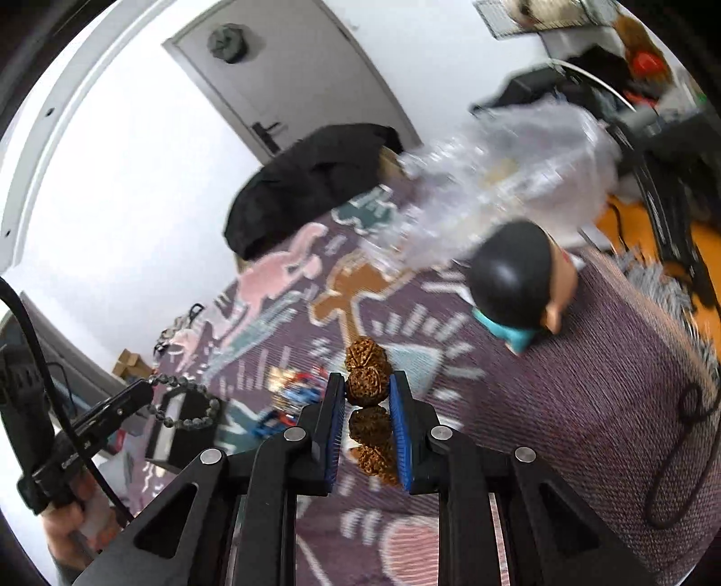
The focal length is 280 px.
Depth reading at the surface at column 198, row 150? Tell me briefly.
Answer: About 1.227 metres.
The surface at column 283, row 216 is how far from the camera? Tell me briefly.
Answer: Approximately 0.632 metres.
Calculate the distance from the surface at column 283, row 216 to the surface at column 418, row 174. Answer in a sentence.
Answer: The distance is about 0.427 metres.
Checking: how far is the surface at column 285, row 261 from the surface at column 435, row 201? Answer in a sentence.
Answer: My estimate is 0.315 metres.
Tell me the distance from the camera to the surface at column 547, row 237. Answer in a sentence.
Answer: The depth is 0.117 metres.
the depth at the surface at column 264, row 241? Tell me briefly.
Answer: About 0.648 metres from the camera.
